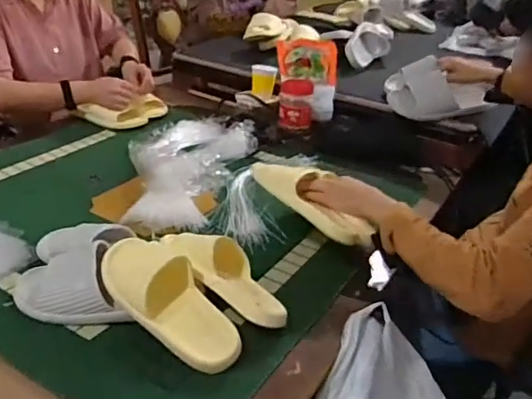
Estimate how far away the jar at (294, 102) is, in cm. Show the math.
Edge pixels: (297, 78), (294, 131)
Actual size parallel to the image plane: about 14.8 cm
Size in the image = sqrt((297 - 294)^2 + (131 - 78)^2) = 53 px
Focal length: about 530 px
Distance = focal length * actual size / size in the image = 530 * 14.8 / 53 = 148.0 cm
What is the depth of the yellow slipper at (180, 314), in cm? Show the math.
Edge pixels: (109, 246), (237, 358)
Actual size parallel to the image plane: about 24.1 cm
Size in the image = sqrt((237 - 109)^2 + (358 - 246)^2) = 170 px
Distance = focal length * actual size / size in the image = 530 * 24.1 / 170 = 75.1 cm
